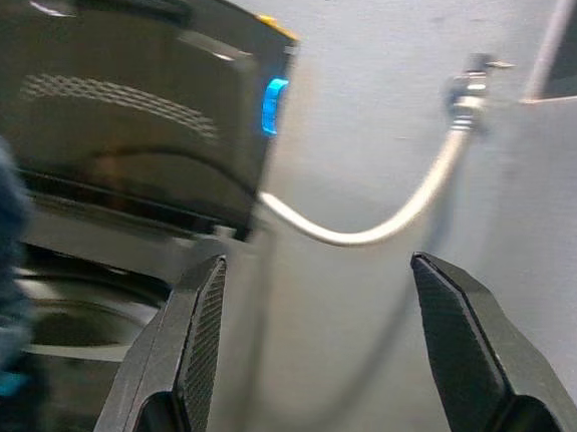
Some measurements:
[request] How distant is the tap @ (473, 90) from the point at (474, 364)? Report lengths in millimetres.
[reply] Roughly 595 millimetres
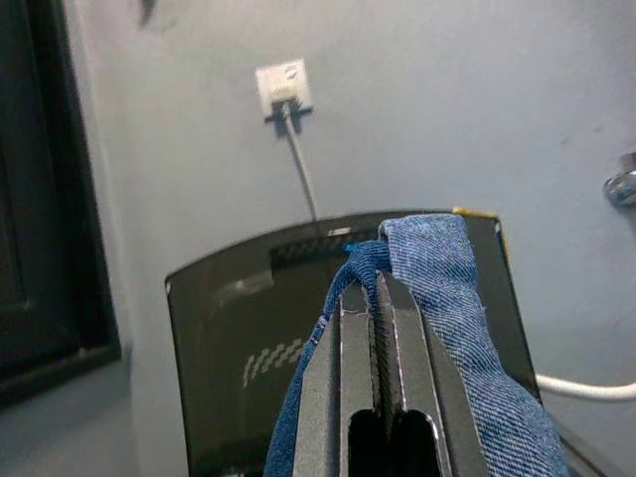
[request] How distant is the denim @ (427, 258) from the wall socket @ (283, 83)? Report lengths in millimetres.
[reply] Roughly 602 millimetres
